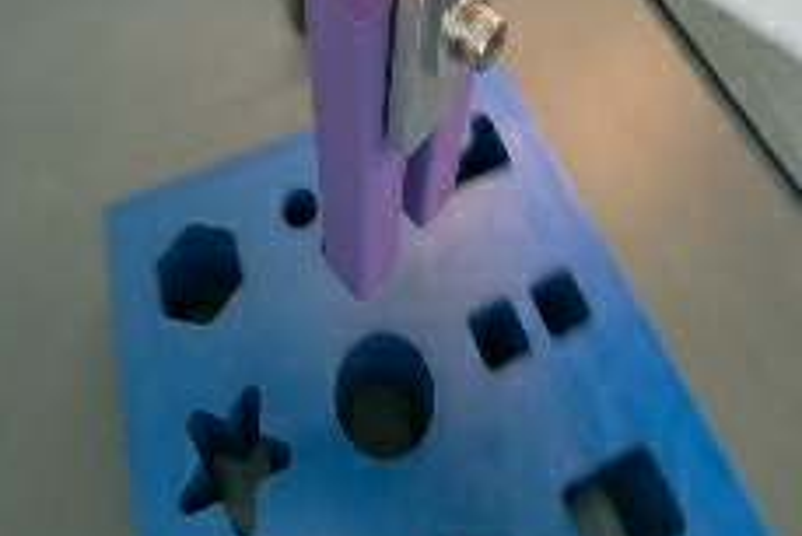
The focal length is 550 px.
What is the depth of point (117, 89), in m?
0.38
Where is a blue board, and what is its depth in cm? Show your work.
Pixel: (544, 401)
Opposite edges: (126, 404), (659, 351)
Size in pixels = sqrt((659 - 126)**2 + (404 - 351)**2) = 536 px
Actual size ~ 23.3 cm
Depth = focal length * actual size / size in pixels = 550 * 23.3 / 536 = 23.9 cm
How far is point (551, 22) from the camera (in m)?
0.41
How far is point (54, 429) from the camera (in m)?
0.28
